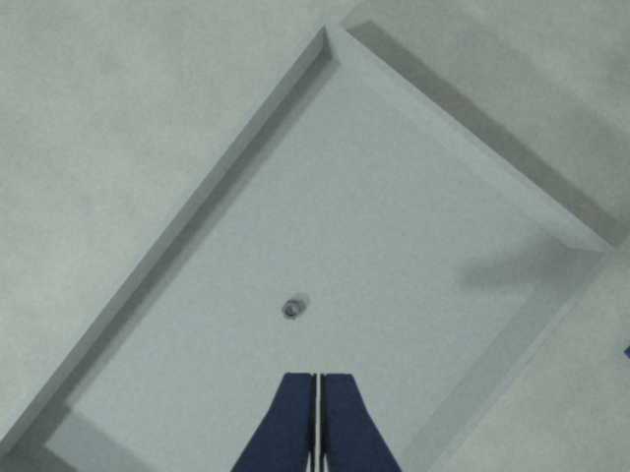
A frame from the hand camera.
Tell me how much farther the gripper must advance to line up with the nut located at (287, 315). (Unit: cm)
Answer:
11.5
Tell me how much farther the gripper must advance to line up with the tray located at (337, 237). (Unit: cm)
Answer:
11.9
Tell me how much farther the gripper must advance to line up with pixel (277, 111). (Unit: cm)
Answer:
11.8
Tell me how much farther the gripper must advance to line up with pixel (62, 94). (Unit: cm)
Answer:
11.8
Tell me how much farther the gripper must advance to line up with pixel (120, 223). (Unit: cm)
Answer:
11.9
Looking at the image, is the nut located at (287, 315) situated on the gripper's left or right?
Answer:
left
